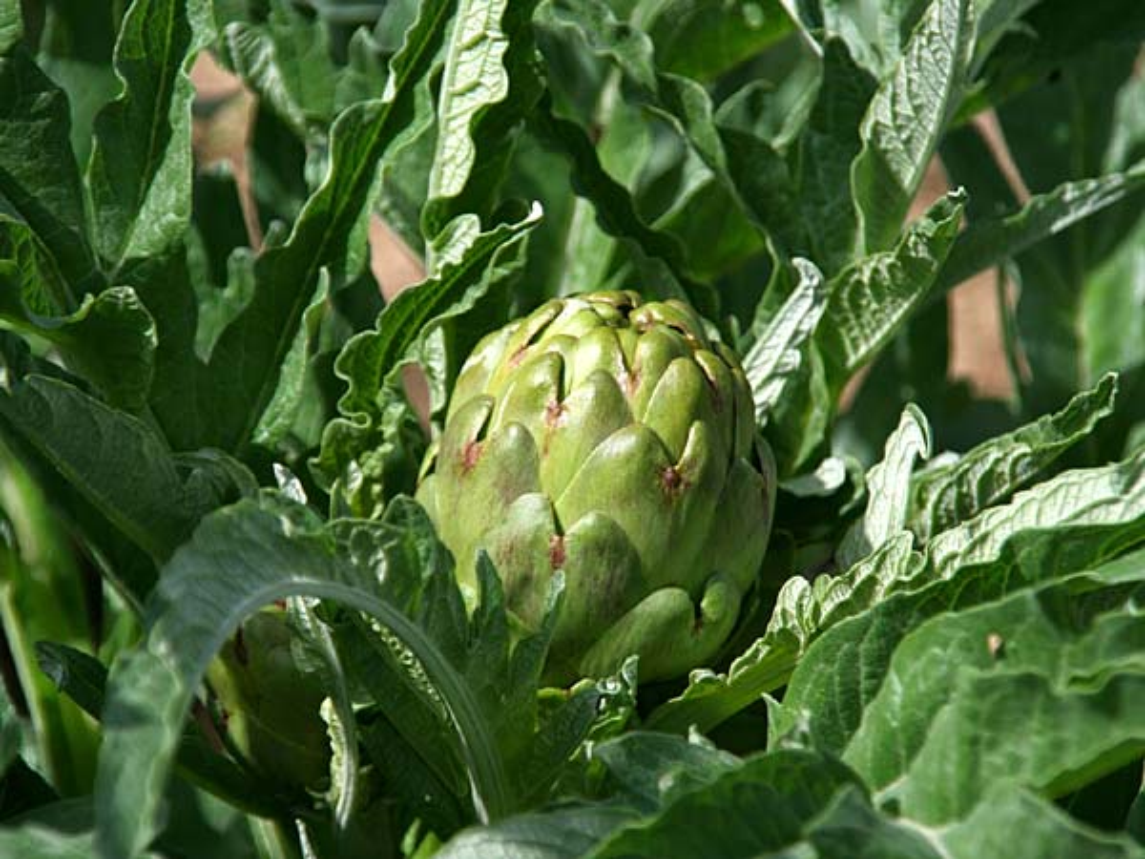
distance camera to the lobed leaf at x=1002, y=464 - 81.0 centimeters
the artichoke at x=609, y=480 z distance from camera - 75.3 centimeters
depth of the serrated leaf at x=394, y=350 - 83.3 centimeters
farther target (the surface at x=12, y=590, the surface at x=1136, y=294) - The surface at x=1136, y=294
the surface at x=62, y=48 depth (from camera) - 95.6 centimeters
estimated depth of the surface at x=581, y=245 - 99.2 centimeters
